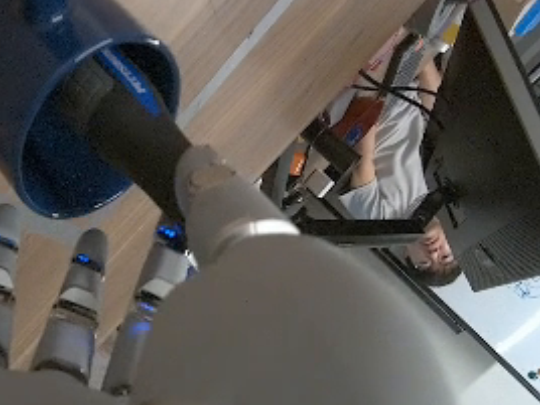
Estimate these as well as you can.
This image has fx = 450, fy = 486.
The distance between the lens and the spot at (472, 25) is 79.1cm.
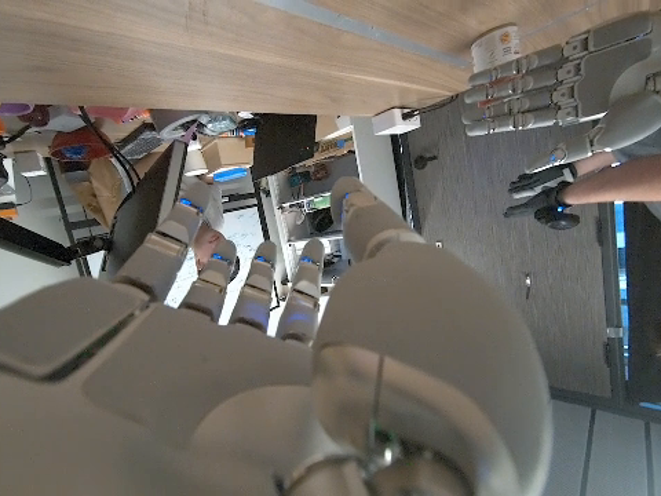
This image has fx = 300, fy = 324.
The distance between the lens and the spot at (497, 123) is 41.0cm.
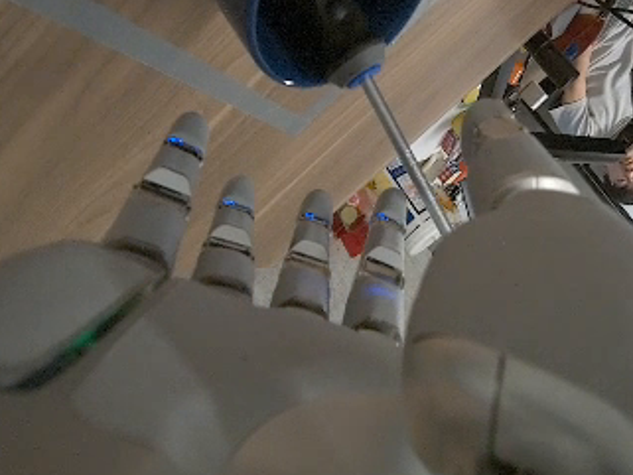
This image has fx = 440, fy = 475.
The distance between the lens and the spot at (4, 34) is 22.2cm.
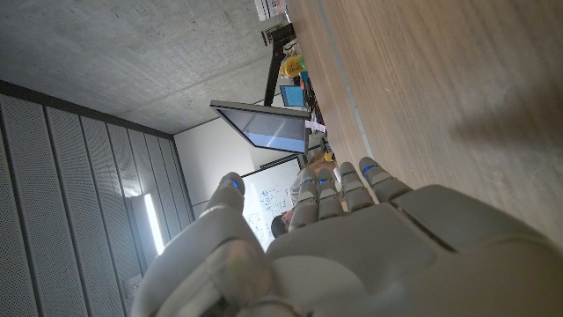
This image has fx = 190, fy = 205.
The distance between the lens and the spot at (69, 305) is 109.8cm.
